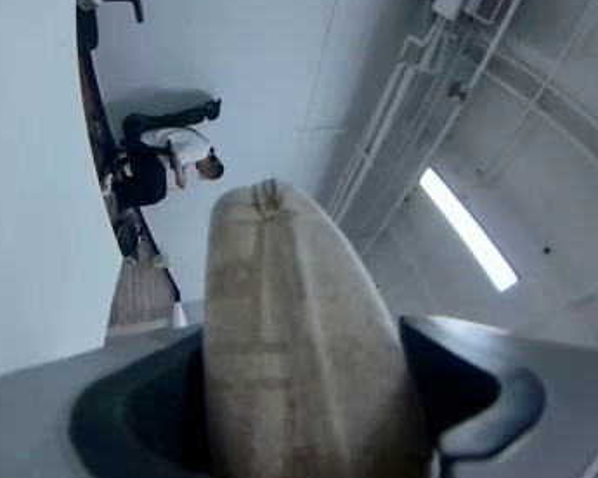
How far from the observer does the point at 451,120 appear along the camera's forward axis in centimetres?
179.8

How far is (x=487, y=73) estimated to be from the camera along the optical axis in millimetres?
1686

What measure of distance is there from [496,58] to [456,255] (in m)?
2.231

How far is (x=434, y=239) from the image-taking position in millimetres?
3230

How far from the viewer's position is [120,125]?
1.936 meters

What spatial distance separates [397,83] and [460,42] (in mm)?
700

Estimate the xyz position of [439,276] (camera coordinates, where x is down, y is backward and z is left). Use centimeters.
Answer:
(54.2, -326.8, -186.3)

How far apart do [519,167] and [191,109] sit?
9.654 ft

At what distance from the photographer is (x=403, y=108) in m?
2.289

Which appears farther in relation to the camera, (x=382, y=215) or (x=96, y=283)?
(x=382, y=215)

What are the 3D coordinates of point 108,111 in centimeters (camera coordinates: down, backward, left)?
(-103.6, -178.9, 166.7)

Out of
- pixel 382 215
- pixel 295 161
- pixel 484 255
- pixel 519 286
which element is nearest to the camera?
pixel 484 255

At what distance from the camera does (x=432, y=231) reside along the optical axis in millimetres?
3222

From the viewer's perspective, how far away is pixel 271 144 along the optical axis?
2.750 meters

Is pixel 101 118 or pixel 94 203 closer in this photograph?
pixel 94 203

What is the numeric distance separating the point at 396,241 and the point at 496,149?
214.4cm

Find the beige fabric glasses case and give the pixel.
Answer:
(297, 345)

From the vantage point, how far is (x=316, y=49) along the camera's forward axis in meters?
1.962
